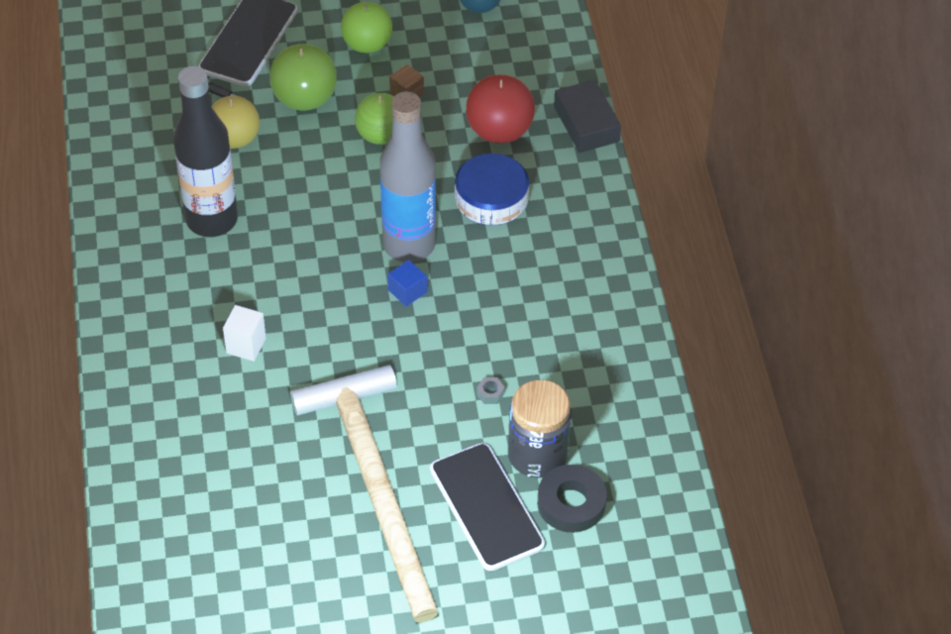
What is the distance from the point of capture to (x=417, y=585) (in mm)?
2102

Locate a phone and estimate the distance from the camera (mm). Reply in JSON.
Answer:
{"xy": [486, 506], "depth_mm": 2179}

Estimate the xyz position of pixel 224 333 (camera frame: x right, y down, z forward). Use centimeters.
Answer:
(-26.9, 1.8, 227.4)

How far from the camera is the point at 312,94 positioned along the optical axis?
2.47 meters

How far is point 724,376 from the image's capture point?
11.063ft

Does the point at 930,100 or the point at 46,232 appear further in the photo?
the point at 46,232

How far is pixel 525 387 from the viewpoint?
2160mm

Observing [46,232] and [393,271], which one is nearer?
[393,271]

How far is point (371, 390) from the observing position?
7.396 ft

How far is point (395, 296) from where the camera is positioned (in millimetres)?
2350

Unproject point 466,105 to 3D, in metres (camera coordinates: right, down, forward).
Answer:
(-0.011, -0.247, 2.470)

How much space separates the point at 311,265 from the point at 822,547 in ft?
3.69

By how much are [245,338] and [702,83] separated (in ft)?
5.52

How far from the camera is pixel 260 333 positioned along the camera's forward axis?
7.509ft

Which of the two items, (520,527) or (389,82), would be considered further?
(389,82)

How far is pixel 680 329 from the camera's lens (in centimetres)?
342.8

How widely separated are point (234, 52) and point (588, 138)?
0.45 meters

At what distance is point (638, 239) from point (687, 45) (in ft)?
4.85
